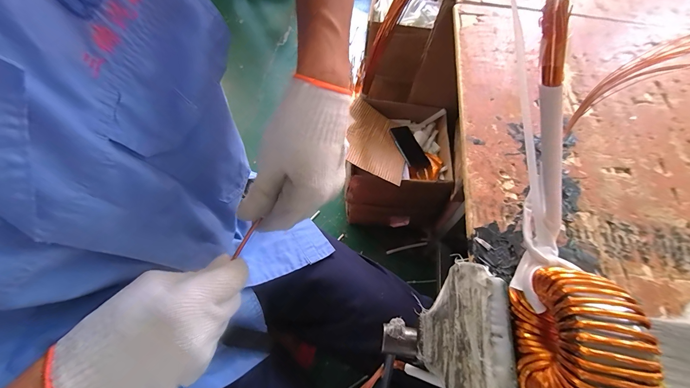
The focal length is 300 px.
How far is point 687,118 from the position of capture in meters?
0.459

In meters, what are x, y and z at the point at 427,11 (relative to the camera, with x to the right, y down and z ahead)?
(0.285, -0.631, 1.043)

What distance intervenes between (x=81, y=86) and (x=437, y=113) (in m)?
0.975

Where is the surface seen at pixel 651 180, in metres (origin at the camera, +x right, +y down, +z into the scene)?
(0.415, -0.019, 0.408)

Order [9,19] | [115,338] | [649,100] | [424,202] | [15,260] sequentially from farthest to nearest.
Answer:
[424,202]
[649,100]
[115,338]
[15,260]
[9,19]

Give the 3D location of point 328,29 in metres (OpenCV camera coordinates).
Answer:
(-0.014, -0.133, 0.244)

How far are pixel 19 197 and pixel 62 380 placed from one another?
0.408ft

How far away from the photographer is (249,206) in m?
0.275

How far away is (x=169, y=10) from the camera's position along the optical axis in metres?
0.219

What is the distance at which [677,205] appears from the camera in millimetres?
390

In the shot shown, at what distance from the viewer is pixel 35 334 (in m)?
0.222

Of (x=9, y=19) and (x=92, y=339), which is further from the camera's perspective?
(x=92, y=339)

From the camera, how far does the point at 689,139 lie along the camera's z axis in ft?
1.453

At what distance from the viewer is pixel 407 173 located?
943mm

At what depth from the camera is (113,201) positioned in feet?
0.728

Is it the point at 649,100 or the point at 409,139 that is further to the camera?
the point at 409,139

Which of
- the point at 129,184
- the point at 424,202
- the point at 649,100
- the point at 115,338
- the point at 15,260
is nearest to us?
the point at 15,260

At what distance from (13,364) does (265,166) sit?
0.223m

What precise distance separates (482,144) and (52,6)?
0.448m

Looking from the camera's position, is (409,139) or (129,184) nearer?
(129,184)

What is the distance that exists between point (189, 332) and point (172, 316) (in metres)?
0.017

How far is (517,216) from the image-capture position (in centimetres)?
37.5

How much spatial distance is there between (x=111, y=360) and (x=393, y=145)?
0.888 metres
